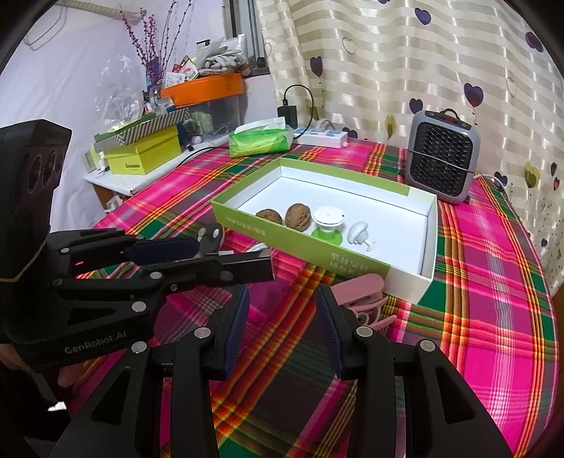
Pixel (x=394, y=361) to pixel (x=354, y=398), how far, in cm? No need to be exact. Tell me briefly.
Straight line: 8 cm.

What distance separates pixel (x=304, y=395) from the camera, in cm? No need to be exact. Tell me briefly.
The camera is 12 cm from pixel (x=304, y=395).

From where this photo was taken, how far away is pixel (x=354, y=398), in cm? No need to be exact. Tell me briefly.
I'd estimate 11 cm.

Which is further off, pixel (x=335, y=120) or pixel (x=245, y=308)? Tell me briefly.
pixel (x=335, y=120)

